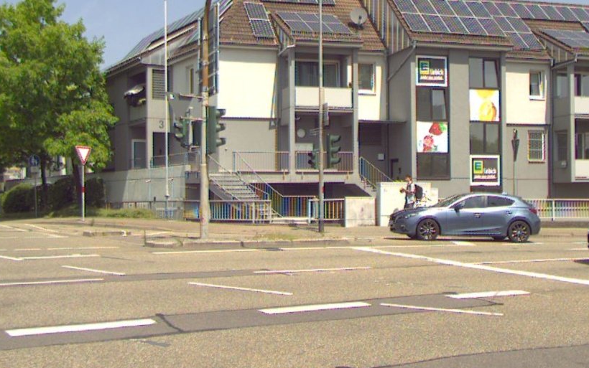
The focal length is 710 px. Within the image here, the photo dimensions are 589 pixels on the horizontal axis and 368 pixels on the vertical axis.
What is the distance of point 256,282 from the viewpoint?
10296 millimetres

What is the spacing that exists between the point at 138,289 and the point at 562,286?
6.29 m

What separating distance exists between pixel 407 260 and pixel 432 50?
2118 cm

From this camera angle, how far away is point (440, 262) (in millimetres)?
13640

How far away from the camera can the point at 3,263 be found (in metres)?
11.4

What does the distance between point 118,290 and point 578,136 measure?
114 ft

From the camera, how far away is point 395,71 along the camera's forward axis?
3381cm

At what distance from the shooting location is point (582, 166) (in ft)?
122

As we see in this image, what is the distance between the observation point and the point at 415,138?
32979 mm

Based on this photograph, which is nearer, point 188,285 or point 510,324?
point 510,324

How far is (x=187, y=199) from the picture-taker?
30857mm

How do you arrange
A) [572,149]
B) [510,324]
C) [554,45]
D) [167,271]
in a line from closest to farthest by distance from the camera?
1. [510,324]
2. [167,271]
3. [554,45]
4. [572,149]

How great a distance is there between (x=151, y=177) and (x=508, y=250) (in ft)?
71.6

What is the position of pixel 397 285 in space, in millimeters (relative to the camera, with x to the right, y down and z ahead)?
(1492, 1424, 10494)

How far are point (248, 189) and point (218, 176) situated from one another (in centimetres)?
140

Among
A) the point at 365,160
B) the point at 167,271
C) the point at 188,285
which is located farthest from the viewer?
the point at 365,160

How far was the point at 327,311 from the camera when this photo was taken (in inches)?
326

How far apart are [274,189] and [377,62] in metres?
7.91

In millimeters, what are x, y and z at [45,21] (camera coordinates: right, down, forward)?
(-11444, -7199, 31804)

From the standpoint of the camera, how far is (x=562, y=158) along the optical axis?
3696cm

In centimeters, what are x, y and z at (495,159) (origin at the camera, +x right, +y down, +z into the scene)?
(949, -113, 3434)

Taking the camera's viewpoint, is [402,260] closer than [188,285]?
No
